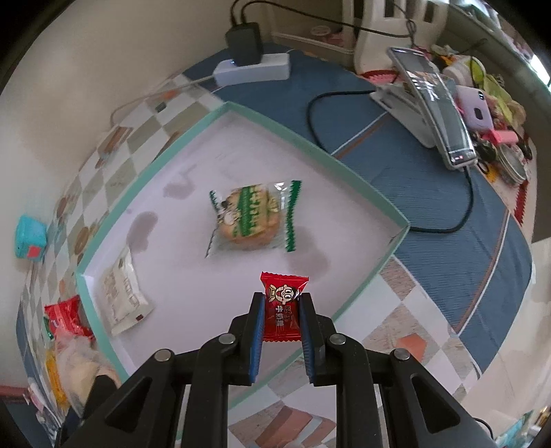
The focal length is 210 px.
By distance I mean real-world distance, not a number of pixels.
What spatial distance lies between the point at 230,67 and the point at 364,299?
0.357 m

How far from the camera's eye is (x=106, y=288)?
174 millimetres

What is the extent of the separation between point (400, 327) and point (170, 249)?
22.6 cm

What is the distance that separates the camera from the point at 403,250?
0.165m

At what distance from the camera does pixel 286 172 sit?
197mm

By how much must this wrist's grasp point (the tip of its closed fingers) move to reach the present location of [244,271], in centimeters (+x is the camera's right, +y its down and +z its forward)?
(-3.1, -1.3, 4.8)

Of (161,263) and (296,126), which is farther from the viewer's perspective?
(296,126)

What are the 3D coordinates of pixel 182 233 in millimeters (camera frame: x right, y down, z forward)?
(-96, -9, 196)

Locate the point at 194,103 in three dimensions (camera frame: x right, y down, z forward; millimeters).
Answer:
(-132, -215, 257)

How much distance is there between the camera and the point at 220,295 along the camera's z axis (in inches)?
6.86

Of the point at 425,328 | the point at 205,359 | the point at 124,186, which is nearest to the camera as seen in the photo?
the point at 205,359

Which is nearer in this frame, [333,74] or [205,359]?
[205,359]

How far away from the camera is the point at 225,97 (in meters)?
0.250

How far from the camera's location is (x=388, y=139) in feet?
0.647

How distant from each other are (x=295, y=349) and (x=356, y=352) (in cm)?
9.9

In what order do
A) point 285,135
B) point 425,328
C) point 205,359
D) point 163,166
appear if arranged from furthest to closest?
point 163,166
point 285,135
point 425,328
point 205,359

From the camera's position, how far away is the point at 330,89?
229 mm

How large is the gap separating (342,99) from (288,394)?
33.1 centimetres

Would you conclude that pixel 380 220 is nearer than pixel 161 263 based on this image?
Yes

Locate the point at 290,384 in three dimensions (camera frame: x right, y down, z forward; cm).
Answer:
(0.9, 11.8, 14.9)

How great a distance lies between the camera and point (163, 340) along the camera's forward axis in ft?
0.556

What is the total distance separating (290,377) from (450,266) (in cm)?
17.8

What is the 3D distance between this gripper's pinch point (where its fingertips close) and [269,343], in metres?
0.054

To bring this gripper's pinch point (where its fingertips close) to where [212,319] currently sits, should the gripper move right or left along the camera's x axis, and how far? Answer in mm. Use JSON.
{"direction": "left", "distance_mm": 59}

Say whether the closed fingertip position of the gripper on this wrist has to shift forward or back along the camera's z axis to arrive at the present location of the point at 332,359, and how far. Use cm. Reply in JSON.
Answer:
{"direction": "back", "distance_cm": 6.0}

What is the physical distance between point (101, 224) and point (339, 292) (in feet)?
1.043

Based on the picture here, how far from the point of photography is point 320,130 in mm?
210
